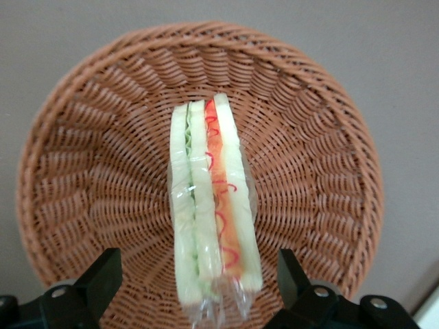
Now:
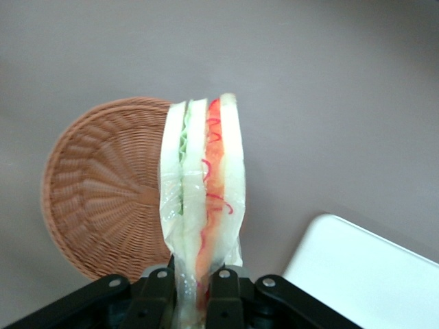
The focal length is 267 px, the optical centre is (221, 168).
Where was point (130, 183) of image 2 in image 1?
hidden
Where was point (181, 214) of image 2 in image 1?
moved
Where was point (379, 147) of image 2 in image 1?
out of view
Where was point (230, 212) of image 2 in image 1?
moved
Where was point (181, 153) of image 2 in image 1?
moved
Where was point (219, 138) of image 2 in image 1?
moved
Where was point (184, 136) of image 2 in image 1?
moved
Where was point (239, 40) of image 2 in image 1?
out of view
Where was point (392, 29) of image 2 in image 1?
out of view
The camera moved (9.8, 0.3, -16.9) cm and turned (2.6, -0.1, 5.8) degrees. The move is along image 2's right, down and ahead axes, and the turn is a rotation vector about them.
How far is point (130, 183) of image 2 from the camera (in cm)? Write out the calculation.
Same point in image 1: hidden, so can't triangulate
Estimated depth ≈ 41.8 cm
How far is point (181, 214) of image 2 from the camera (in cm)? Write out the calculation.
Same point in image 1: it moved, so can't triangulate
Estimated depth ≈ 13.0 cm
